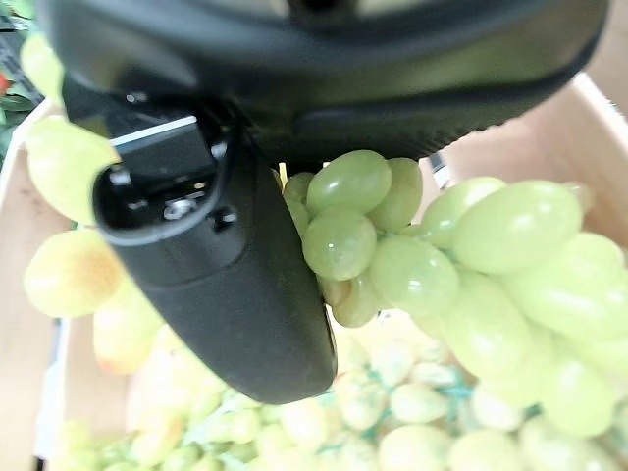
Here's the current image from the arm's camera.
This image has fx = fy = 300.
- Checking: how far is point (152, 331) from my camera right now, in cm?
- Estimated at 11 cm.
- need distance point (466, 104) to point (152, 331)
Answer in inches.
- Just about 5 in.
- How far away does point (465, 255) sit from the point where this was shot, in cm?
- Looks like 8 cm.
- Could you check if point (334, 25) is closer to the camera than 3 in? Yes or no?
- Yes
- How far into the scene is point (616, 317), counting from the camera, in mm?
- About 65 mm.
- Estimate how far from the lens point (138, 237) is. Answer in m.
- It's about 0.05 m away.
